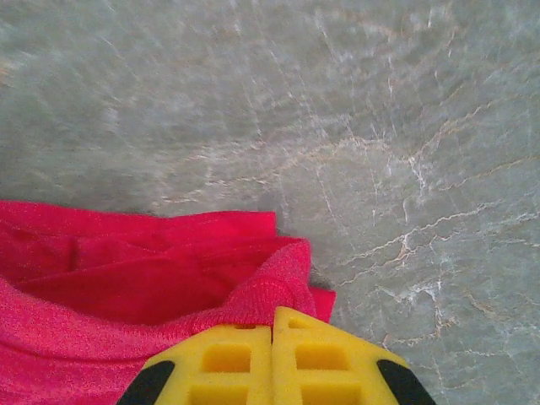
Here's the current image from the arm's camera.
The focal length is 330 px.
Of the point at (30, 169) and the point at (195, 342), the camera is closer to the point at (195, 342).
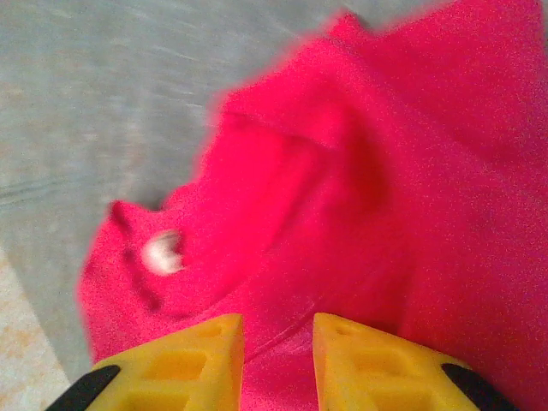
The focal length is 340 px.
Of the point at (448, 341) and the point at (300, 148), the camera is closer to the point at (448, 341).
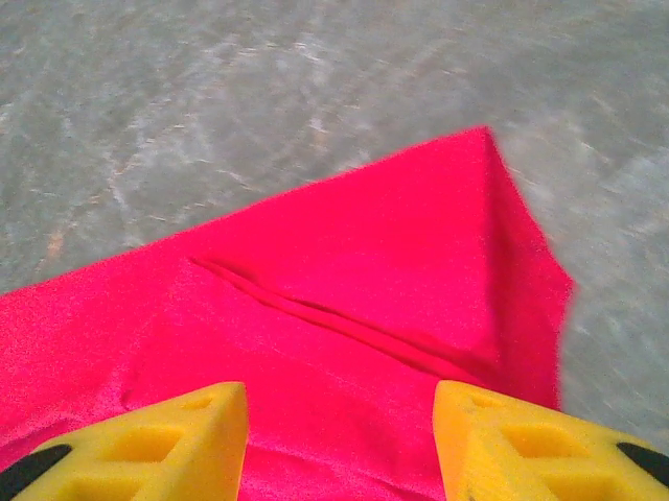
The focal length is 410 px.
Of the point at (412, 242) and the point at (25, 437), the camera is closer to the point at (412, 242).
